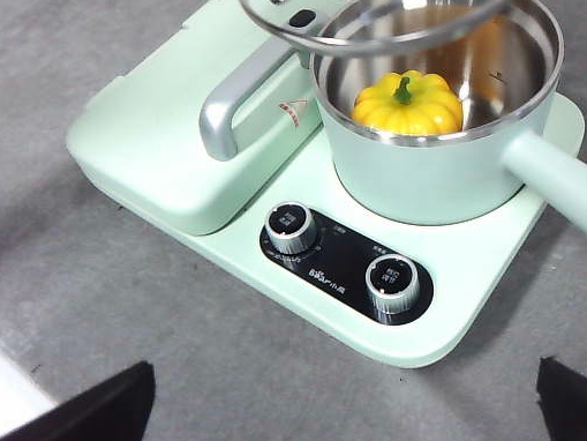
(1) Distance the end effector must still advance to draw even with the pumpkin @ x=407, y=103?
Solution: 26.3 cm
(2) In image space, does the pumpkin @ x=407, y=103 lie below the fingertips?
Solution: no
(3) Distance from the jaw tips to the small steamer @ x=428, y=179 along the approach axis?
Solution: 20.7 cm
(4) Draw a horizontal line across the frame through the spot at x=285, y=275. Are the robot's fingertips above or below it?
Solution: below
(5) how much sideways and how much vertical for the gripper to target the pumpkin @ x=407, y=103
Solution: 4.2 cm right and 3.8 cm up
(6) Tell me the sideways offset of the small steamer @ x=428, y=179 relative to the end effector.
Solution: 5.0 cm right
